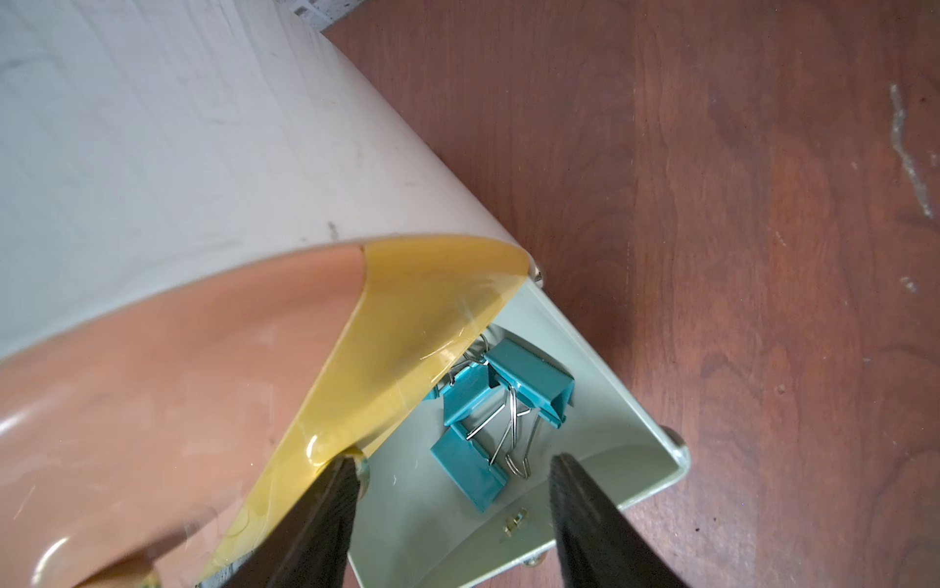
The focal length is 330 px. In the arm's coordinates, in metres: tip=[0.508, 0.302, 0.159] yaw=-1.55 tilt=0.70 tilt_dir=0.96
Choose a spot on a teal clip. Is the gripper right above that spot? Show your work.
Teal clip: at (540, 382)
Where the gripper would land: (572, 371)
Offset right in the picture ≈ -0.016 m
Offset up in the picture ≈ -0.006 m
Picture right, in the arm's axes = (cos(yaw), sin(yaw)) = (cos(-1.55), sin(-1.55)) = (0.021, -1.000)
Picture up, in the arm's axes = (-sin(yaw), cos(yaw)) = (1.000, 0.021)
Move = offset right × picture right + offset up × picture up = -0.016 × (0.021, -1.000) + (-0.006) × (1.000, 0.021) = (-0.006, 0.016) m
New position = tip + move = (0.508, 0.302) + (-0.006, 0.016) = (0.502, 0.318) m
Length of the move = √((-0.006)² + 0.016²) = 0.017 m
Lined up (within 0.02 m)? 0.017 < 0.02, so yes
